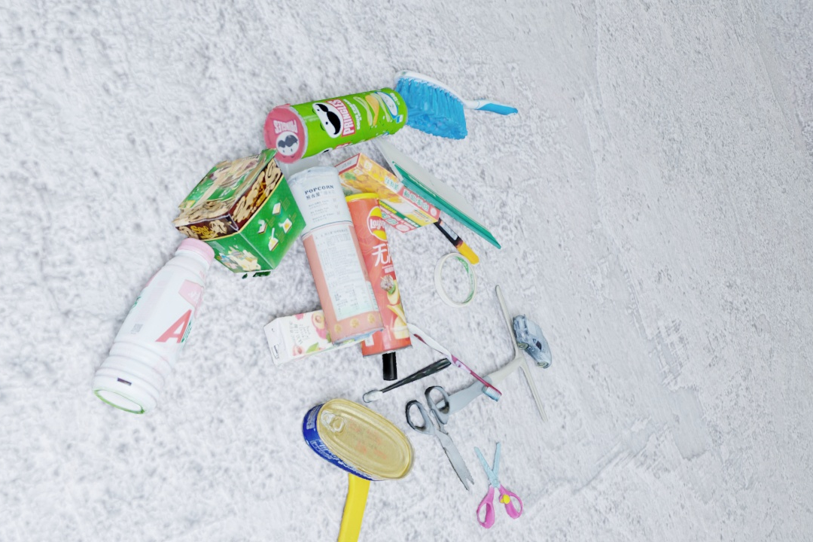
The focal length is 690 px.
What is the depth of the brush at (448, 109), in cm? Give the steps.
Edges: (399, 72), (514, 113)
True size parallel to the image plane: about 20.3 cm
Size in pixels = sqrt((514 - 399)^2 + (113 - 72)^2) = 122 px
Distance = focal length * true size / size in pixels = 690 * 20.3 / 122 = 114.8 cm
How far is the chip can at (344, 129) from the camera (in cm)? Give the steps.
Edges: (264, 141), (404, 100)
True size parallel to the image plane: about 19.7 cm
Size in pixels = sqrt((404 - 264)^2 + (141 - 100)^2) = 146 px
Distance = focal length * true size / size in pixels = 690 * 19.7 / 146 = 93.1 cm
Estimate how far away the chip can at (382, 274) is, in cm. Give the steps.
Edges: (364, 193), (387, 352)
True size parallel to the image plane: about 21.7 cm
Size in pixels = sqrt((387 - 364)^2 + (352 - 193)^2) = 161 px
Distance = focal length * true size / size in pixels = 690 * 21.7 / 161 = 93.0 cm
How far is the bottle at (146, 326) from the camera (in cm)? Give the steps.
Edges: (195, 238), (118, 409)
True size parallel to the image plane: about 20.1 cm
Size in pixels = sqrt((195 - 118)^2 + (409 - 238)^2) = 188 px
Distance = focal length * true size / size in pixels = 690 * 20.1 / 188 = 73.8 cm
